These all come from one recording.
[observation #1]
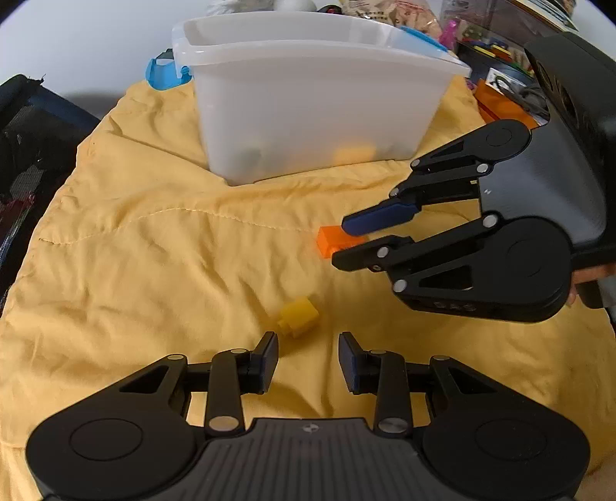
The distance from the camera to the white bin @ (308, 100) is nineteen centimetres.
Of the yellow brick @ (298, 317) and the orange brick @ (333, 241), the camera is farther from the orange brick.
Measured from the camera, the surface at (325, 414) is fifteen centimetres away.
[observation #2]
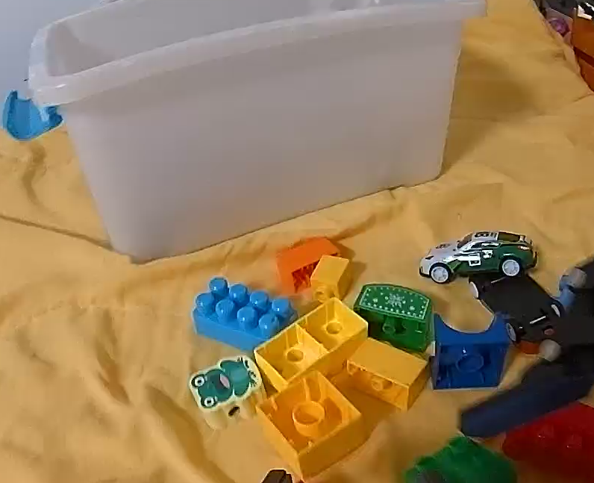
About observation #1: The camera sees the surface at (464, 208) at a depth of twenty-five centimetres.
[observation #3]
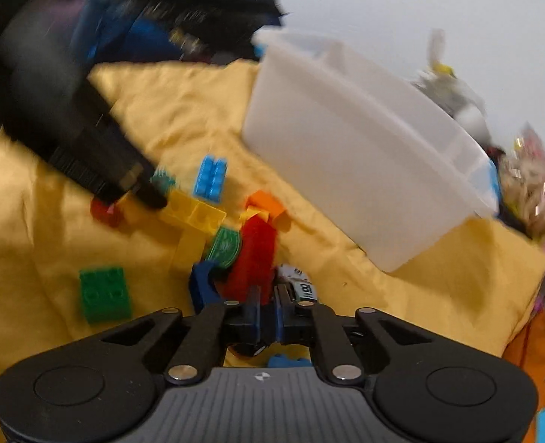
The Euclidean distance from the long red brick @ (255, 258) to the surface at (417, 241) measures fifteen centimetres.
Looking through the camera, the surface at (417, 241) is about twenty-three centimetres away.
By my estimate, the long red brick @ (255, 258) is nineteen centimetres from the camera.
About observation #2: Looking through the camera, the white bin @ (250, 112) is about thirty centimetres away.
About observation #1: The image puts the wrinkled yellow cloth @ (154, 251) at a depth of nineteen centimetres.
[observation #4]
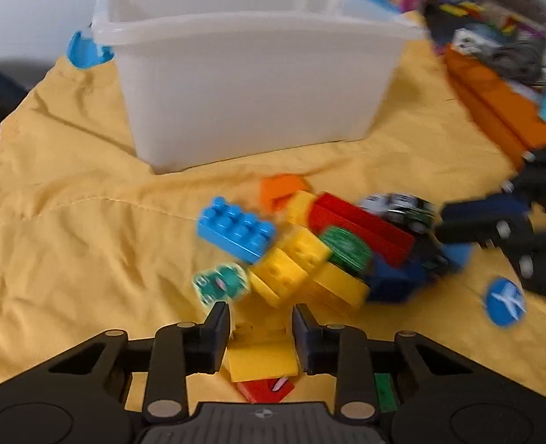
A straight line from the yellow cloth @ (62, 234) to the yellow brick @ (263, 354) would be sixteen centimetres long.
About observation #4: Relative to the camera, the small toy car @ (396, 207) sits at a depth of twenty-three centimetres.
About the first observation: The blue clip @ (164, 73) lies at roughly sixteen centimetres from the camera.
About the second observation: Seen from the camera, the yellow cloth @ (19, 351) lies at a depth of twenty-eight centimetres.
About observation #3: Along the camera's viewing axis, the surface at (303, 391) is five centimetres out.
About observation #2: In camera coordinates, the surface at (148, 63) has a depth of twenty-five centimetres.
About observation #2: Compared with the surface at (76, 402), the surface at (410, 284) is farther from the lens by five centimetres.
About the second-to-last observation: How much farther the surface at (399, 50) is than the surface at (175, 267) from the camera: forty-five centimetres.
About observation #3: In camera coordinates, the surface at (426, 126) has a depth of thirty centimetres.
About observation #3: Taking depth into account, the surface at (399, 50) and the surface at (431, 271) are sixty-seven centimetres apart.
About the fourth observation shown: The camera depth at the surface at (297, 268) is nineteen centimetres.
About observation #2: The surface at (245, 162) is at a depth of thirty-two centimetres.
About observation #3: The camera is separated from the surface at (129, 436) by three centimetres.
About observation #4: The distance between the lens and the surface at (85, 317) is sixteen centimetres.
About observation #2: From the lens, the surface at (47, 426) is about twenty-three centimetres away.
